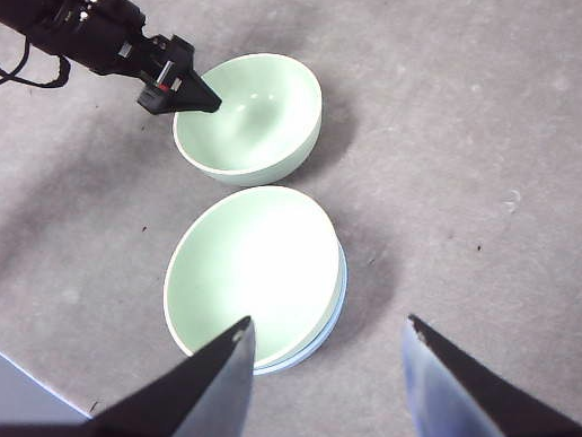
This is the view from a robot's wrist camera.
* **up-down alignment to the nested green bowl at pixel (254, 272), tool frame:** 10.8 centimeters down
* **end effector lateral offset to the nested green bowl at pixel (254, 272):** 6.1 centimeters to the left
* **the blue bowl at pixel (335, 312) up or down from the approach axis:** down
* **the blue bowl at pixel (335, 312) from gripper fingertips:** 23.0 centimeters
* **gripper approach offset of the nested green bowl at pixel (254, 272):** 25.6 centimeters
